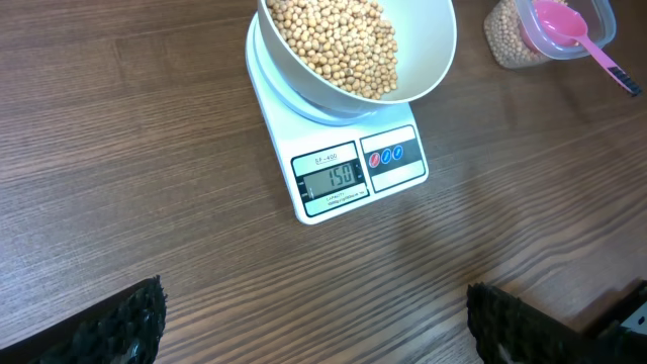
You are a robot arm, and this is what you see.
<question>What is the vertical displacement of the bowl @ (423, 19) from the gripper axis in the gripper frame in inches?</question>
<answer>up by 2.9</answer>
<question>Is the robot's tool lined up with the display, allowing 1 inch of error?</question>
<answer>no</answer>
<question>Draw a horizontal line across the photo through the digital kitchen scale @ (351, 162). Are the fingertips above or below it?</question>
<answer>below</answer>
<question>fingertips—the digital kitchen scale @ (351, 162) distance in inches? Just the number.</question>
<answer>8.8</answer>
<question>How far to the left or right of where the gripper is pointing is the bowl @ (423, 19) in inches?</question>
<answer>right by 3.5</answer>
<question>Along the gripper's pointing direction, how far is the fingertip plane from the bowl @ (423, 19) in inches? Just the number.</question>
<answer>10.3</answer>
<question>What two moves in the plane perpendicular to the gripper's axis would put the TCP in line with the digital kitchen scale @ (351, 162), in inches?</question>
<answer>right by 1.0; down by 1.8</answer>
